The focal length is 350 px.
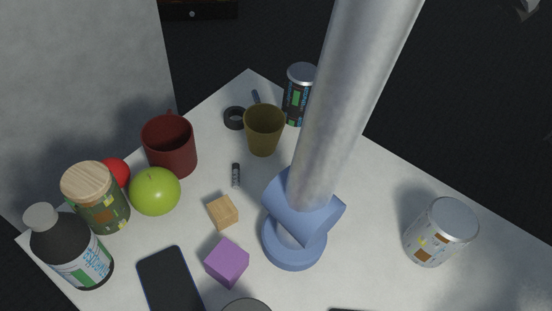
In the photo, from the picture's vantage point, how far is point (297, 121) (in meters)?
0.71

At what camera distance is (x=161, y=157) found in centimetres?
56.7

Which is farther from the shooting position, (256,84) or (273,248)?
(256,84)

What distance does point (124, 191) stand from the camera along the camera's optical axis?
60.3 cm

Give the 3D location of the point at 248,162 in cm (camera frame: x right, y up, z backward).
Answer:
(-5.2, -1.3, -66.3)

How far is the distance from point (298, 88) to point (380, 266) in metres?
0.34

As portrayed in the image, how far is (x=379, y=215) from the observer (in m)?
0.62

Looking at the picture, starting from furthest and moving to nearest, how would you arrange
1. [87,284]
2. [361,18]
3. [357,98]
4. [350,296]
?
[350,296] > [87,284] > [357,98] > [361,18]

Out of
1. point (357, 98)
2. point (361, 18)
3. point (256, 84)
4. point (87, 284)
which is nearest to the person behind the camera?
point (361, 18)

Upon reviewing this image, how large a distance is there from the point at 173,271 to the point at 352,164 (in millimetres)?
376

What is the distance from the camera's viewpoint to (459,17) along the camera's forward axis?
7.479 feet

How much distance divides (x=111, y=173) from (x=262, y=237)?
0.24m

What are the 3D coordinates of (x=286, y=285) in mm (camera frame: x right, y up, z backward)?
(15, -198, -532)

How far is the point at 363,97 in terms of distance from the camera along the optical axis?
0.957 ft

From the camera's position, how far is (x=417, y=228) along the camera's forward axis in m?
0.54

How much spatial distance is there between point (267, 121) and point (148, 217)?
275mm

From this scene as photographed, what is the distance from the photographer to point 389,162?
0.69 metres

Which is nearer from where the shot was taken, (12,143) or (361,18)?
(361,18)

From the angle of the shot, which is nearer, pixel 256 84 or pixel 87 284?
pixel 87 284

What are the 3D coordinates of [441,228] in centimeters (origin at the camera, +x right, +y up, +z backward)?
(23.2, -10.2, -48.9)

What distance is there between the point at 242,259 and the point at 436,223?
28.0 cm

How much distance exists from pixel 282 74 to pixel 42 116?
1.17 m

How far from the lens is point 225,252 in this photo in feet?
1.66
